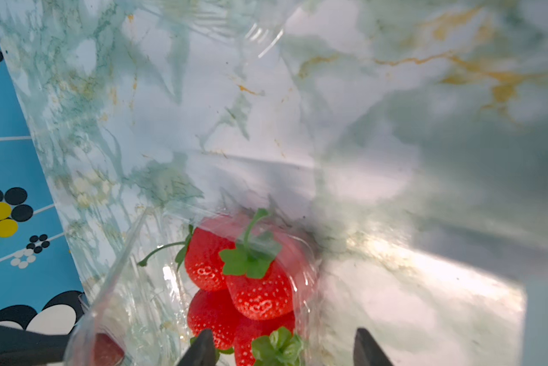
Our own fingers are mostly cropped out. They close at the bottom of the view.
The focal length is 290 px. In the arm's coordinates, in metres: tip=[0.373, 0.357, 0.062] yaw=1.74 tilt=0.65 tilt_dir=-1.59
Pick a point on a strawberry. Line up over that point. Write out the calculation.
Strawberry: pixel (266, 343)
Where the gripper would land: (341, 269)
Gap right in the picture ≈ -0.022 m
Gap up in the picture ≈ -0.032 m
Picture right, in the arm's axes = (cos(yaw), sin(yaw)) = (cos(1.74), sin(1.74)) = (-0.168, 0.986)
Picture up, in the arm's axes = (-sin(yaw), cos(yaw)) = (-0.986, -0.168)
Move = gap right × picture right + gap up × picture up = -0.022 × (-0.168, 0.986) + (-0.032) × (-0.986, -0.168) = (0.035, -0.016) m
Goal = tip + move = (0.373, 0.357) + (0.035, -0.016) = (0.408, 0.341) m
Distance to move = √(0.035² + (-0.016)²) = 0.038 m
Already lined up (within 0.02 m)? 0.038 ≥ 0.02, so no
